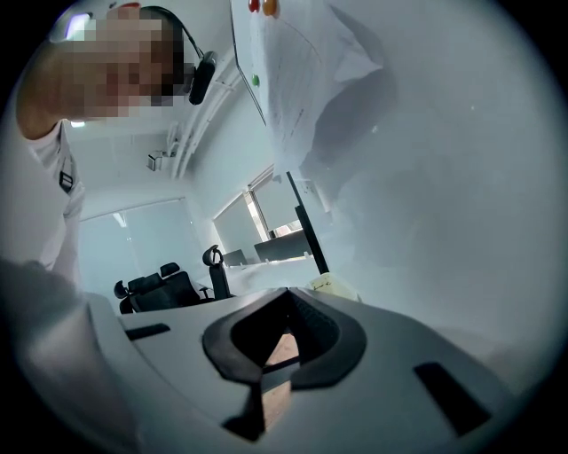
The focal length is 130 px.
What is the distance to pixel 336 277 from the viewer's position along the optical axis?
25.7cm

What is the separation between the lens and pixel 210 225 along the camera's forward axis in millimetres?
2405

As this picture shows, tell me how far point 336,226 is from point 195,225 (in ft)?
8.781

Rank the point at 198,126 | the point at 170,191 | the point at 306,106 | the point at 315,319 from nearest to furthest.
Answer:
the point at 315,319 → the point at 306,106 → the point at 198,126 → the point at 170,191

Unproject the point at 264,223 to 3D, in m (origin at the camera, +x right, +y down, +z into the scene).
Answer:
(-0.284, -0.014, 1.708)

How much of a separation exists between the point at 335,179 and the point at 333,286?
0.786 ft

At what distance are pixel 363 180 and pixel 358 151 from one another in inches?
0.91

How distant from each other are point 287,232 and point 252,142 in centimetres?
112.3

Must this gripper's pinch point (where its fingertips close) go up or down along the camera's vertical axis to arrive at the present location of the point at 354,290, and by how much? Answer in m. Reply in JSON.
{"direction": "down", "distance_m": 0.054}

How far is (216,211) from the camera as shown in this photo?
211.6 cm

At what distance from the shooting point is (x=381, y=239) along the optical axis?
0.100m

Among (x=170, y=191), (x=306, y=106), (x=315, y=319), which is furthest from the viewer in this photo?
(x=170, y=191)

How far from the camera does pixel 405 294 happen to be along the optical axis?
0.280ft

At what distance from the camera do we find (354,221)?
0.429 feet

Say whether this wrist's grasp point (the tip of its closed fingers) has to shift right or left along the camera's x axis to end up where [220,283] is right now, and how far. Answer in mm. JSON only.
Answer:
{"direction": "left", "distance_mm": 479}

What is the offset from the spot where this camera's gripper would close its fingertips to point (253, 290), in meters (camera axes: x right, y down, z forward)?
(-0.234, 0.417, 0.785)

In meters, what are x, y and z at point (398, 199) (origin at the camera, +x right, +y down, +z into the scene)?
(0.072, -0.016, 0.071)

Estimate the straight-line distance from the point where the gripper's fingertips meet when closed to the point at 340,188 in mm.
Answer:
114

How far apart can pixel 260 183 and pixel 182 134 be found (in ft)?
4.615

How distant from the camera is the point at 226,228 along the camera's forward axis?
217.9cm

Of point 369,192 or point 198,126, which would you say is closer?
point 369,192

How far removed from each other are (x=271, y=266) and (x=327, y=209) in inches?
48.90

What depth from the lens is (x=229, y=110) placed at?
1385 millimetres

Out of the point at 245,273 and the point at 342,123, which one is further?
the point at 245,273

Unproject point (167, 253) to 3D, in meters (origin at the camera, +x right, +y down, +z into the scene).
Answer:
(-1.958, 0.462, 1.742)

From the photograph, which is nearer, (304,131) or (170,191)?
(304,131)

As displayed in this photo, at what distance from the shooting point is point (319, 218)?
0.225 meters
